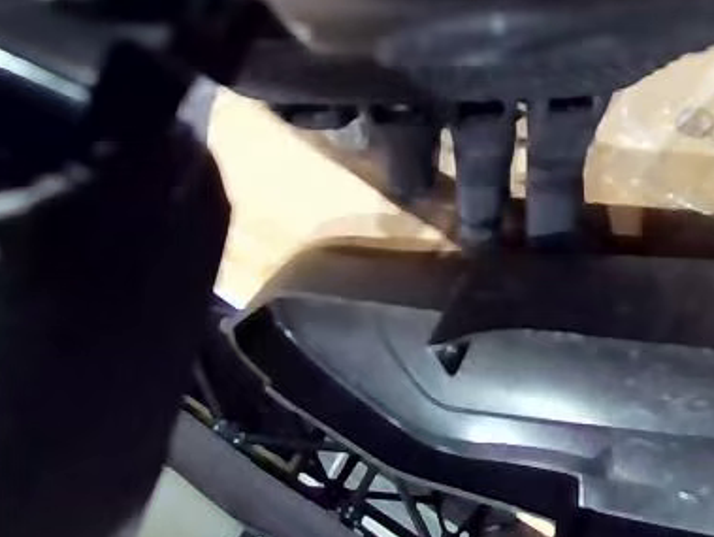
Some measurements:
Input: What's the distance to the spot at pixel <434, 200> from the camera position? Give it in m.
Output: 0.186 m from the camera.
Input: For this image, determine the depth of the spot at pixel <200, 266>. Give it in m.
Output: Around 0.071 m.
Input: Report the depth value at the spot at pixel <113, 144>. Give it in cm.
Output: Looks like 5.4 cm.
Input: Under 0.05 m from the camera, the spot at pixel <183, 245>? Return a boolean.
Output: False
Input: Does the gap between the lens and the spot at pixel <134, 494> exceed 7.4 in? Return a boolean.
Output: False
